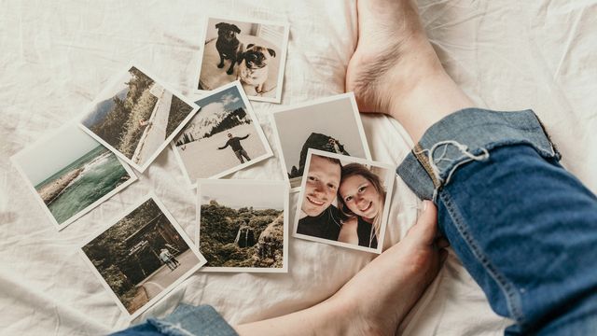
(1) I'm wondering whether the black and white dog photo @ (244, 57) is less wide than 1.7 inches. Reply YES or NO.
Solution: NO
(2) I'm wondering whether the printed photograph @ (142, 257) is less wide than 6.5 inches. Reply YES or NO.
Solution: YES
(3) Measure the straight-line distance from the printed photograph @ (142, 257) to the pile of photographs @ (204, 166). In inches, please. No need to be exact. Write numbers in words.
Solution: five inches
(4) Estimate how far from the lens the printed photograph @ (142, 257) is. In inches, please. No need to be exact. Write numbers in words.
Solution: twenty-nine inches
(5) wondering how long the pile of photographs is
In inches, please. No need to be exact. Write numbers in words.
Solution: sixteen inches
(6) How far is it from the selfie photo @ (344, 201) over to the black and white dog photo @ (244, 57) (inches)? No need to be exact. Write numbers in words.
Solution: eight inches
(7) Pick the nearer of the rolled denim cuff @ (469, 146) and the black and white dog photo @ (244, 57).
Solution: the rolled denim cuff
